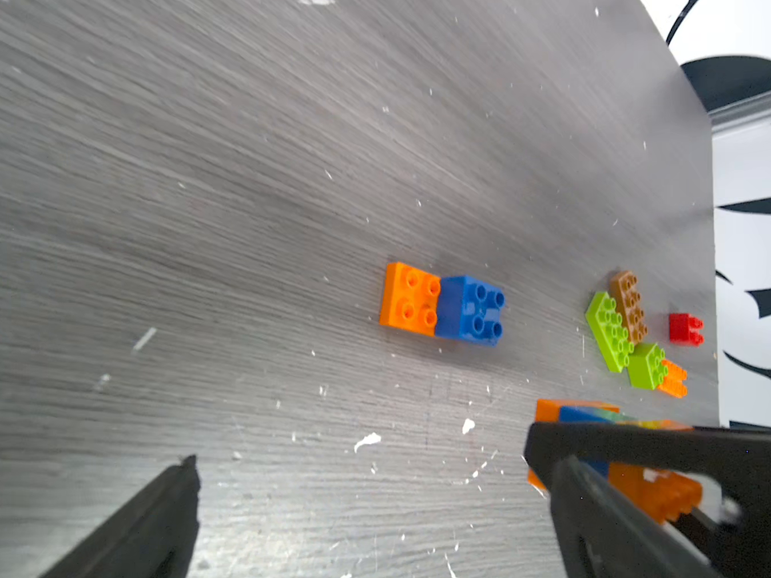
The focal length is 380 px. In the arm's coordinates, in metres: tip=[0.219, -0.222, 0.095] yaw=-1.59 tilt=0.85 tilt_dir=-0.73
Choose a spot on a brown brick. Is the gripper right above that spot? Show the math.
Brown brick: pixel (629, 305)
Where the gripper would land: (245, 424)
Gap right in the picture ≈ 0.362 m
Gap up in the picture ≈ 0.058 m
Picture right, in the arm's axes = (cos(yaw), sin(yaw)) = (cos(-1.59), sin(-1.59)) = (-0.019, -1.000)
Picture up, in the arm's axes = (-sin(yaw), cos(yaw)) = (1.000, -0.019)
Move = gap right · picture right + gap up · picture up = 0.362 · (-0.019, -1.000) + 0.058 · (1.000, -0.019) = (0.051, -0.363) m
Target = tip + move = (0.219, -0.222) + (0.051, -0.363) = (0.270, -0.585) m
Distance to move = √(0.051² + (-0.363)²) = 0.367 m
Lined up (within 0.02 m)? 0.367 ≥ 0.02, so no
